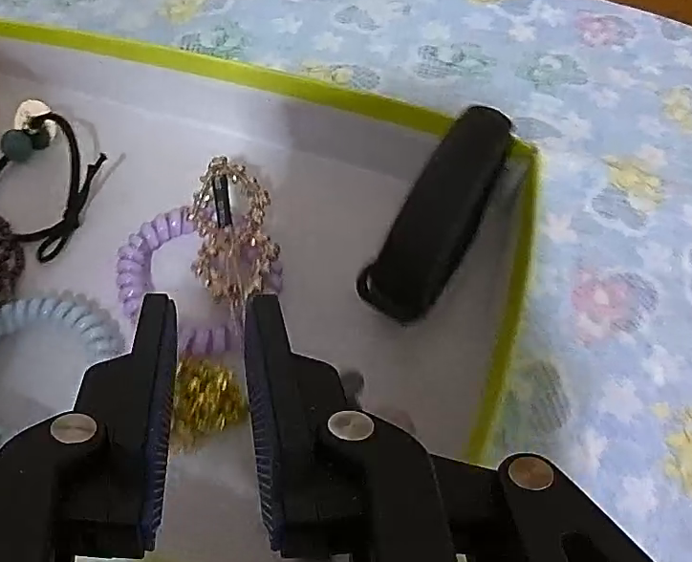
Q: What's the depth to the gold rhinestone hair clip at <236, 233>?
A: 18.0 centimeters.
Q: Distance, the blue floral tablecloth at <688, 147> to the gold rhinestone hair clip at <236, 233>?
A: 19.8 centimeters.
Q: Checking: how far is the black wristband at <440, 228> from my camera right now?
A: 14.3 centimeters.
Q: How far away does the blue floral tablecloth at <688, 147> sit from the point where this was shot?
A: 22.6 centimeters.
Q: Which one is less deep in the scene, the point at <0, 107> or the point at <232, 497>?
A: The point at <232, 497>.
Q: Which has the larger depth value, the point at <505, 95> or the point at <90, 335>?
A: The point at <505, 95>.
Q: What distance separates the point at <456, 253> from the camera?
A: 15.7 centimeters.
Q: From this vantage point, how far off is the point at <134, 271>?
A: 17.9 centimeters.
